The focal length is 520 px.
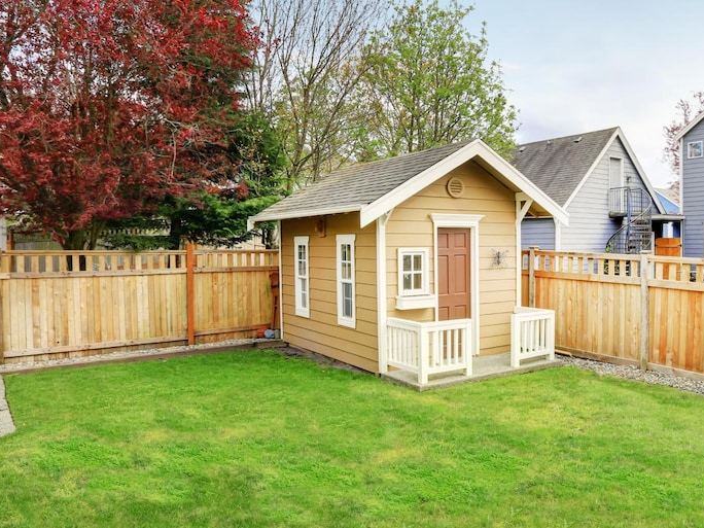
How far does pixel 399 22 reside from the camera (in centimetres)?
1484

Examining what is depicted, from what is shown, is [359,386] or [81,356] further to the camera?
[81,356]

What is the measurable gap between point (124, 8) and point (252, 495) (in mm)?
8174

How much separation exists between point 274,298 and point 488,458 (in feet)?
21.3

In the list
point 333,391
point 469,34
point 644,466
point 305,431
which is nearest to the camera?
point 644,466

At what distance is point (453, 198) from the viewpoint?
25.0 feet

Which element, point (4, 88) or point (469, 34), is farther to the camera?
point (469, 34)

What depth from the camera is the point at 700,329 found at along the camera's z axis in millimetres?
6595

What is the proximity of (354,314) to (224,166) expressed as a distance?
193 inches

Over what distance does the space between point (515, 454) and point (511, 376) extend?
110 inches

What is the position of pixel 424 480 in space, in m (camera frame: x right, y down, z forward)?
(0.54, 1.61, 3.85)

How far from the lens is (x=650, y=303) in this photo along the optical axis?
23.5 ft

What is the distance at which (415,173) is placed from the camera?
23.2ft

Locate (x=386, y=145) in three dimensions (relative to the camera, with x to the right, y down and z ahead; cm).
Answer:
(105, -363, 1580)

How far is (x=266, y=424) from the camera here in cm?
509

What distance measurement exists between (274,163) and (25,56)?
5187 mm

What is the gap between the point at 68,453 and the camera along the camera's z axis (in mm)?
4239

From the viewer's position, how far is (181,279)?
363 inches

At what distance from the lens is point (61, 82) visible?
812 cm

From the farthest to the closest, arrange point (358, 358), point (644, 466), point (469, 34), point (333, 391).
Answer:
point (469, 34), point (358, 358), point (333, 391), point (644, 466)

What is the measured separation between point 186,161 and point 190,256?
76.5 inches

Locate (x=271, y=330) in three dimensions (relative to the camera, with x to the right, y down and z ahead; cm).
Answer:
(-156, 129, 991)
